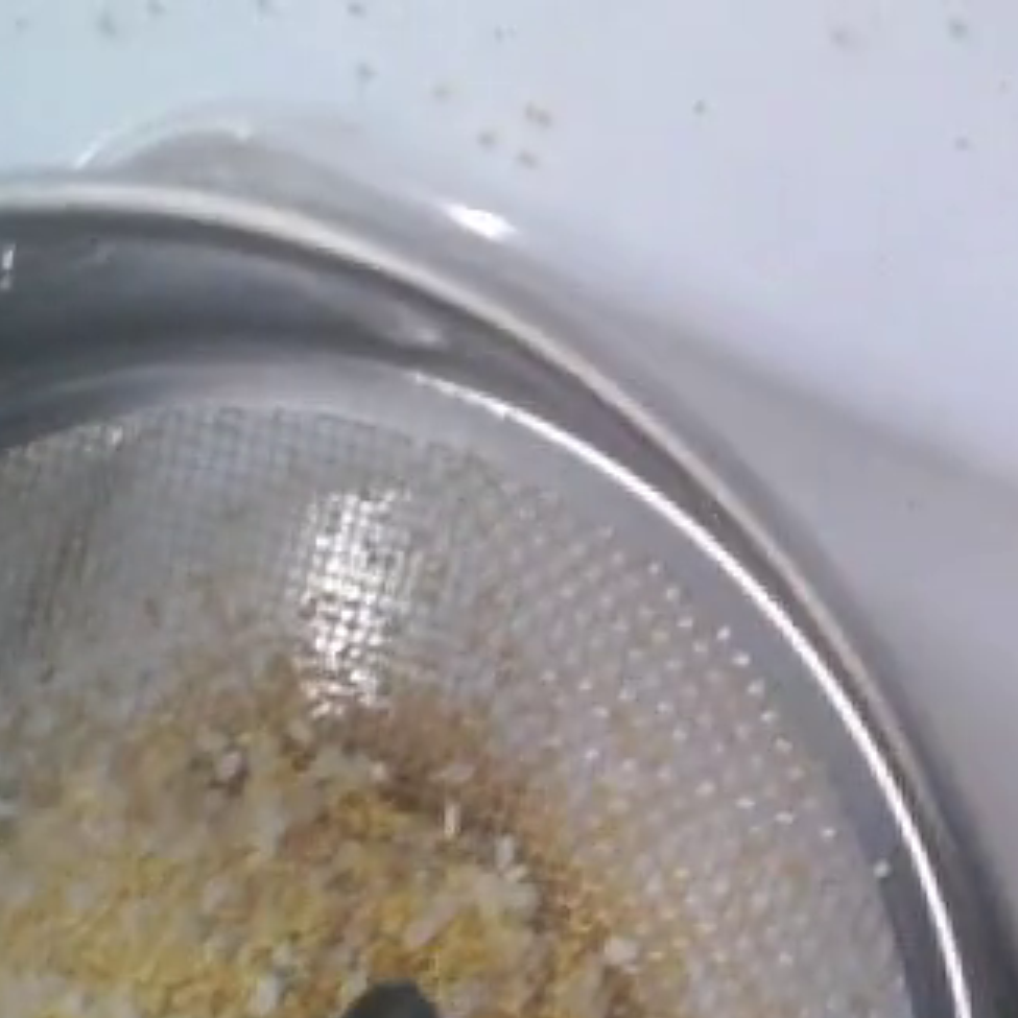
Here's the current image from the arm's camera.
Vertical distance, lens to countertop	18.1 centimetres
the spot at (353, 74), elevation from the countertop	0.0 centimetres
